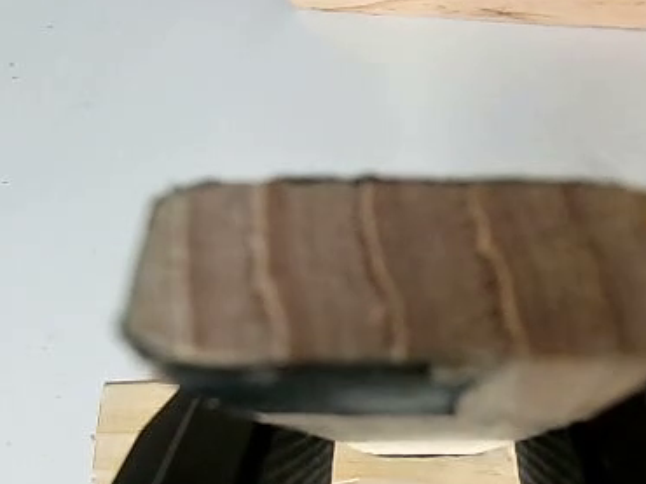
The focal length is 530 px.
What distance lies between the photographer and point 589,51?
0.621 ft

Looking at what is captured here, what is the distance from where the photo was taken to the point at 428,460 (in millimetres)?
134

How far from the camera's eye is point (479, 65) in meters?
0.206

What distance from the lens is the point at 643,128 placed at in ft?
0.548

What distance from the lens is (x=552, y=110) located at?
18.4 centimetres

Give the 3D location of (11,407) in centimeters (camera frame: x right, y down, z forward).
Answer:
(-11.5, 6.2, 22.0)

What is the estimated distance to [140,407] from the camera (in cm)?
15.0

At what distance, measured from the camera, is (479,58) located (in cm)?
20.8

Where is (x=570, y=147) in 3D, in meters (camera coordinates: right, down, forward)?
(0.086, -0.033, 0.175)

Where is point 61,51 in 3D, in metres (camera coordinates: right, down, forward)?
(-0.146, -0.108, 0.327)

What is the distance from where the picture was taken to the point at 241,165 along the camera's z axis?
231 millimetres

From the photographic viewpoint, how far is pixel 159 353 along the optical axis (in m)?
0.048
